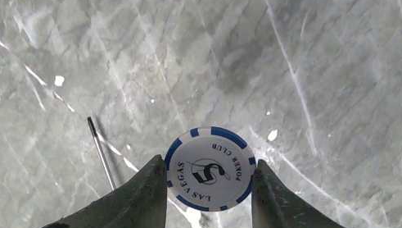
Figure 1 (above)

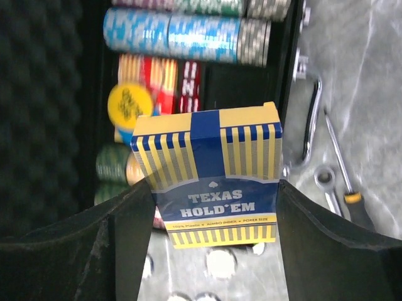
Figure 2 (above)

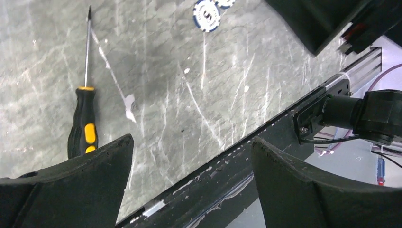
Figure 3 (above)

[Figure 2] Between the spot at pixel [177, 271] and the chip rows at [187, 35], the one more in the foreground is the chip rows at [187, 35].
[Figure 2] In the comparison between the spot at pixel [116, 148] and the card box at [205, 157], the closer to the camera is the card box at [205, 157].
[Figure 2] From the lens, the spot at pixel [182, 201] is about 14.3 cm away.
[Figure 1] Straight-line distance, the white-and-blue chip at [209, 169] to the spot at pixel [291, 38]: 11.1 cm.
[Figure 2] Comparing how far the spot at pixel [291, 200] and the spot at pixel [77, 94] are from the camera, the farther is the spot at pixel [77, 94].
